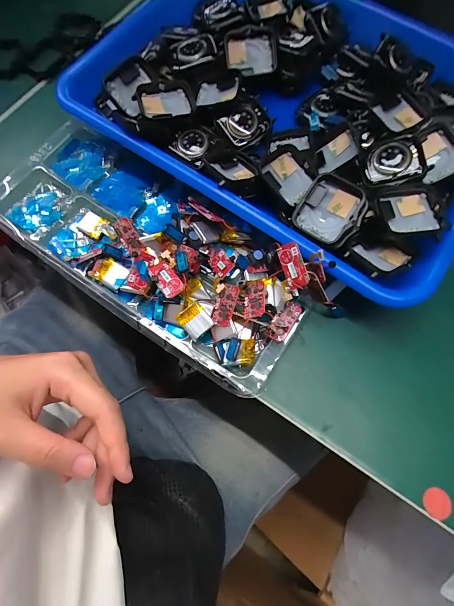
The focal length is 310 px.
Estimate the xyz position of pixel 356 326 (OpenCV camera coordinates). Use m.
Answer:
(0.093, 0.017, 0.220)

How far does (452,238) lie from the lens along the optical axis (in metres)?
0.200

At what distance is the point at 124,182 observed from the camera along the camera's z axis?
0.257m

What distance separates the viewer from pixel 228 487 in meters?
0.355

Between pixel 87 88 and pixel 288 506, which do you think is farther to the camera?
pixel 288 506

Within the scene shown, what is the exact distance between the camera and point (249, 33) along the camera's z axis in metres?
0.229

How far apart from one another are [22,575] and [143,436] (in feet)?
0.630

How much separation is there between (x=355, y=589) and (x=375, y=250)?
57.0 centimetres

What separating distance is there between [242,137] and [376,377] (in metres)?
0.196

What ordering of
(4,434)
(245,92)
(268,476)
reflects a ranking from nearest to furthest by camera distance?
(4,434), (245,92), (268,476)

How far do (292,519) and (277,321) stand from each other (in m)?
0.537

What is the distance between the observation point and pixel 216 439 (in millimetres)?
378

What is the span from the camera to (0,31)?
34.0cm

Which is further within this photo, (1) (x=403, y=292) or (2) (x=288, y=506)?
(2) (x=288, y=506)

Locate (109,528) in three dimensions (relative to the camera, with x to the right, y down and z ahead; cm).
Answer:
(-8.8, 16.7, 22.8)

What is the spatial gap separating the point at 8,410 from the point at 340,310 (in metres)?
0.220

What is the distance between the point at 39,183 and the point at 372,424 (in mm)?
316

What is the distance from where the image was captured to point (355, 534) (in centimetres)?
51.2

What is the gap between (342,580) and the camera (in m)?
0.502

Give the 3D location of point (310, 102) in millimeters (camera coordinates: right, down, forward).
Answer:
(67, -160, 245)

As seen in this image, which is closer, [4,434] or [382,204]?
[4,434]

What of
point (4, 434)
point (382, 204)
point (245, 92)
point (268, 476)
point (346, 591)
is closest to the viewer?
point (4, 434)

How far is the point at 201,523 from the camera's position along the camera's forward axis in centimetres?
26.6
